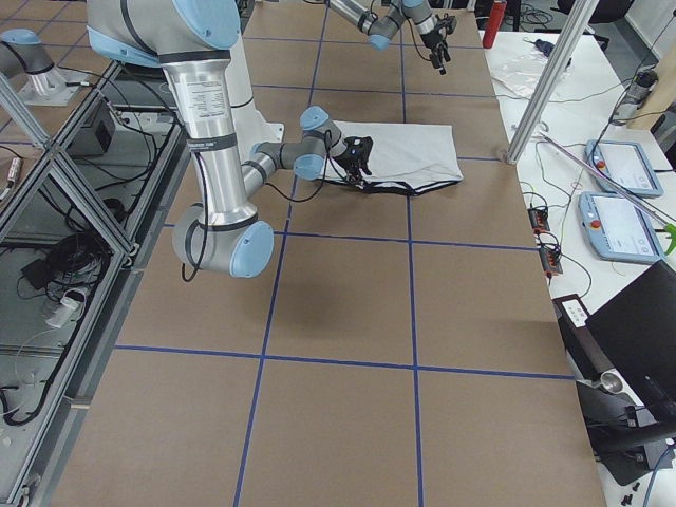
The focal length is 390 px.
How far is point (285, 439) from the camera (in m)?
0.911
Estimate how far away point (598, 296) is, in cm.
124.6
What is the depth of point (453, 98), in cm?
167.3
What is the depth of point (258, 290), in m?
1.136
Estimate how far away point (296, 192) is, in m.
1.359
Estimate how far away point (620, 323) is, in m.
0.911
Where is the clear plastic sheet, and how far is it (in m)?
(522, 70), 1.972 m
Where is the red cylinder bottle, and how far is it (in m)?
(495, 16), 1.990 m
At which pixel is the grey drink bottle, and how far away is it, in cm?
(645, 80), 158.2 cm
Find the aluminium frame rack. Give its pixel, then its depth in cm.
(87, 206), 179.5 cm
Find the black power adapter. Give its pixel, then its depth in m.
(38, 274), 1.979 m
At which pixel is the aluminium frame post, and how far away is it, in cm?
(583, 17), 101.2 cm
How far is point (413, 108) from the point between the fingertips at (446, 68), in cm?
19.6
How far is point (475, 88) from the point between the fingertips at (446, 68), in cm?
22.1
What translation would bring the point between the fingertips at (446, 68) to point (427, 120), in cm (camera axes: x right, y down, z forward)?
-7.4, 21.1, 1.2
